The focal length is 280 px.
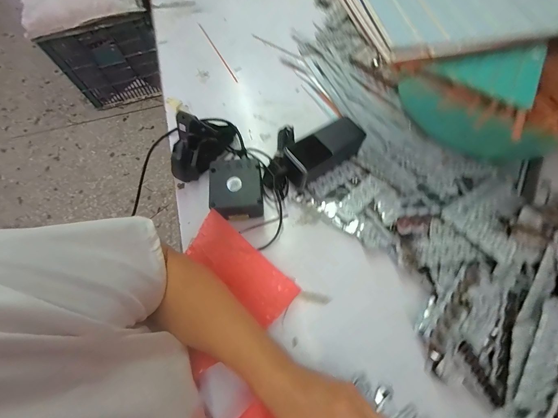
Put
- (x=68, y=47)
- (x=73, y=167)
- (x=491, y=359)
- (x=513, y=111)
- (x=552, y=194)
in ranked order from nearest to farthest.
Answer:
1. (x=513, y=111)
2. (x=491, y=359)
3. (x=552, y=194)
4. (x=68, y=47)
5. (x=73, y=167)

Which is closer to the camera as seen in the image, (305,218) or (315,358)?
(315,358)

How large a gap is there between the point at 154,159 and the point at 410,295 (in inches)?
52.17

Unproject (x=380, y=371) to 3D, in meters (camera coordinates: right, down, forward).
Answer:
(0.123, 0.198, 0.334)

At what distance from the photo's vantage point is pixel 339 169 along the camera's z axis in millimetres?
438

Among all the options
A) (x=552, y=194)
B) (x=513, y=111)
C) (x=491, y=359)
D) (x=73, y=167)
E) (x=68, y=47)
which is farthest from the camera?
(x=73, y=167)

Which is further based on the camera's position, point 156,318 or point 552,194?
point 552,194

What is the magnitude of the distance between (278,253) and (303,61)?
14.94 inches

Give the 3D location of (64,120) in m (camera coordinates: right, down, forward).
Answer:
(-1.146, -0.471, 1.482)

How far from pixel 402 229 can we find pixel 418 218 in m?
0.029

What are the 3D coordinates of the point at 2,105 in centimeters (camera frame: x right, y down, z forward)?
(-143.1, -53.4, 143.3)

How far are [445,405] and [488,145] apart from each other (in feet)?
1.206

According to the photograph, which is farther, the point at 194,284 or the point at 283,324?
the point at 283,324

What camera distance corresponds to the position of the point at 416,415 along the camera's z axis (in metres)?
0.319

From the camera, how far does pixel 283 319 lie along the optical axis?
0.364 meters

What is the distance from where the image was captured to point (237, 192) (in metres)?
0.379

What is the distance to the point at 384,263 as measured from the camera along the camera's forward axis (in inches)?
15.07

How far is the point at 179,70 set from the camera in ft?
1.768

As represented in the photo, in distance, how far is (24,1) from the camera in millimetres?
1035

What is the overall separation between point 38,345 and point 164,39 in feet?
2.029

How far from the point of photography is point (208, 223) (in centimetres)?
37.0

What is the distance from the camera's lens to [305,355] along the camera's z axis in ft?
1.139

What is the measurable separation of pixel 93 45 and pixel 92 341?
4.843 ft
